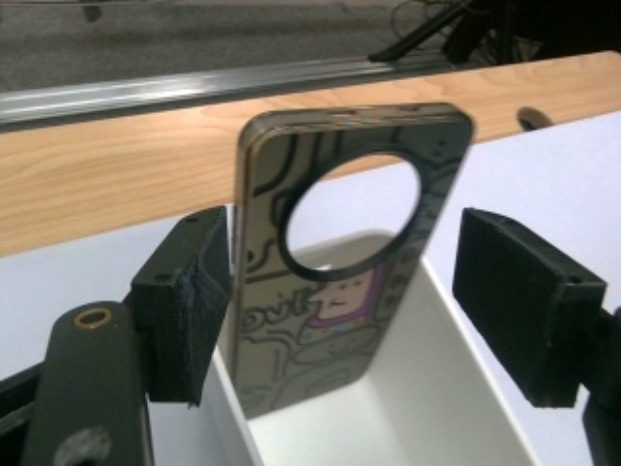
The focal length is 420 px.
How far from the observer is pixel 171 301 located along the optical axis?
7.1cm

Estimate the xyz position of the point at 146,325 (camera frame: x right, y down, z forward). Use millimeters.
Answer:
(-28, 16, 72)

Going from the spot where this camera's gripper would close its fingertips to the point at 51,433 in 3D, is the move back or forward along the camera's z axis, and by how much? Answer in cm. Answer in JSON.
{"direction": "back", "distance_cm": 6.4}

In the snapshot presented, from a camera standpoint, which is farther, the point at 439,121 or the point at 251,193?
the point at 439,121

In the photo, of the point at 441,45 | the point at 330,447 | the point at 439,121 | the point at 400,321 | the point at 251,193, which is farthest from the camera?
the point at 441,45

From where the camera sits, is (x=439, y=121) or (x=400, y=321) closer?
(x=439, y=121)

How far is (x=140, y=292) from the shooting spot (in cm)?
7.0

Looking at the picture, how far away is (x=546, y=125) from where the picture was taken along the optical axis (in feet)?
1.503

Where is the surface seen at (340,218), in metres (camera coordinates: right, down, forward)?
(0.021, -0.010, 0.302)

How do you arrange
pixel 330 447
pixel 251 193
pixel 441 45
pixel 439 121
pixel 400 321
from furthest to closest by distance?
pixel 441 45, pixel 330 447, pixel 400 321, pixel 439 121, pixel 251 193

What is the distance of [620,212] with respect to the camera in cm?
39.0

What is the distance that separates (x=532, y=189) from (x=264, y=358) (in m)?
0.303

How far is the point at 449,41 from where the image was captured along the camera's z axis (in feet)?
5.251

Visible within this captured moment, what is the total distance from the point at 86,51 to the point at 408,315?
4.439 ft

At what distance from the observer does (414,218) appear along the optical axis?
0.155 meters

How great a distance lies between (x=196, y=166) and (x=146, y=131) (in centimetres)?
4.7

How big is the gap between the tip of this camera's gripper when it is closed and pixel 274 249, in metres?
0.024

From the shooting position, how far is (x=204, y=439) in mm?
218

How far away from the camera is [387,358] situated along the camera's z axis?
0.219m

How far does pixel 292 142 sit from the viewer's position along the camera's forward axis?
0.364 feet

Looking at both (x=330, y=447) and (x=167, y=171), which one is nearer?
(x=330, y=447)

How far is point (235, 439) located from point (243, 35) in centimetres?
148.1

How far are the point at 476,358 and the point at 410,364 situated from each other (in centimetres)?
4.3

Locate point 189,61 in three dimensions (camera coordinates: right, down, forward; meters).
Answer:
(-0.376, -0.532, 1.292)

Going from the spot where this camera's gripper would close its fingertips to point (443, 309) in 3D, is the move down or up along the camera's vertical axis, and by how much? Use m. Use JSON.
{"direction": "down", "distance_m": 0.030}

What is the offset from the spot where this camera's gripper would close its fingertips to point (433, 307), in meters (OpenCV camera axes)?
(0.045, 0.030, 0.068)

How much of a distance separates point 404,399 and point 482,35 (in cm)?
162.9
